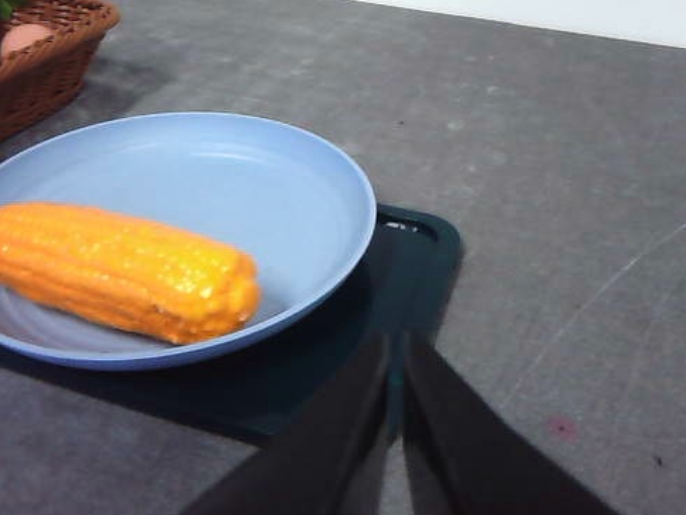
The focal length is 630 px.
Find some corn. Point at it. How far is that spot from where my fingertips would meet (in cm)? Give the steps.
Where the fingertips would meet: pixel (397, 348), depth ≈ 12.3 cm
Corn: pixel (132, 275), depth ≈ 25.2 cm
Forward = object depth - fingertip depth = 25.2 - 12.3 = 12.9 cm
Right of the fingertips ≈ -10.4 cm
Down from the fingertips ≈ 0.1 cm
Total distance = √(forward² + right² + down²) = √(12.9² + (-10.4)² + 0.1²) = 16.6 cm
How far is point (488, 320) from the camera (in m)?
0.310
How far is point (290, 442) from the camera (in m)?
0.080
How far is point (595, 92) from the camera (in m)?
0.572
